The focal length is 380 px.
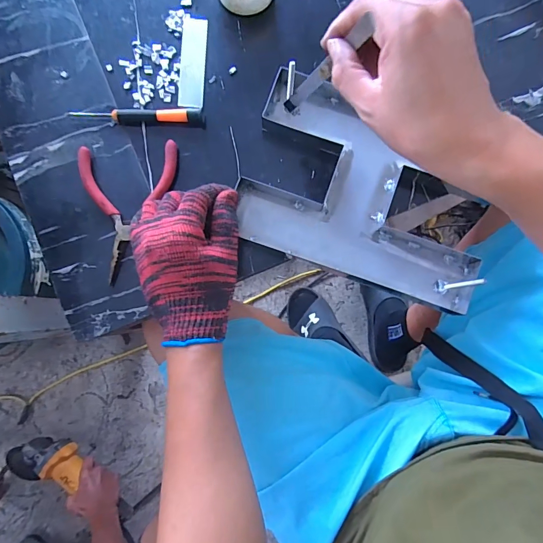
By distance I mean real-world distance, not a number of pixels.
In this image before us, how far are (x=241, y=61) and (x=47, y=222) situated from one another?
271 millimetres

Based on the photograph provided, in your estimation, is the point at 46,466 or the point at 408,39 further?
the point at 46,466

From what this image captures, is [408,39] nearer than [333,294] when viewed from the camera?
Yes

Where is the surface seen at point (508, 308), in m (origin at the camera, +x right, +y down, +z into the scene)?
(0.294, 0.046, 0.470)

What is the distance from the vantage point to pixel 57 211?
398mm

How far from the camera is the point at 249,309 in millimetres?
574

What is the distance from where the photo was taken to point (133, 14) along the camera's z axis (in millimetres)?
421

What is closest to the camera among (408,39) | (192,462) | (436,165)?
(408,39)

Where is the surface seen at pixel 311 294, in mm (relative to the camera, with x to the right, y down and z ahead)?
(100, 59, 964)

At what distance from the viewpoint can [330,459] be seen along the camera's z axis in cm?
42.2

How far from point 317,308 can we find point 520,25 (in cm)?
63.9

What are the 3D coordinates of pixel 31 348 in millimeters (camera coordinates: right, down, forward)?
(-611, 196, 969)

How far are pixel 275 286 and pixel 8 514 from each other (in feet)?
2.752

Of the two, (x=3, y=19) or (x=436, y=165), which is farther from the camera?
(x=3, y=19)

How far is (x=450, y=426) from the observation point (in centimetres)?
40.9

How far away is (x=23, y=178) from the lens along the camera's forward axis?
1.320 ft

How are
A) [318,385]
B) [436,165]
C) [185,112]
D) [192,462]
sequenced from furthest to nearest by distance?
1. [318,385]
2. [185,112]
3. [192,462]
4. [436,165]

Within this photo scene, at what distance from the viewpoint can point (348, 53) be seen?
26.9 cm

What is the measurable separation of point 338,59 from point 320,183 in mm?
141

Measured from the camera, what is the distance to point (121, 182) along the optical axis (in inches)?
15.81

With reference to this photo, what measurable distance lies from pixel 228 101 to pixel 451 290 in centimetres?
31.0

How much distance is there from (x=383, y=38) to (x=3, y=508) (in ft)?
3.928

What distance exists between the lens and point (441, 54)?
22.6 centimetres
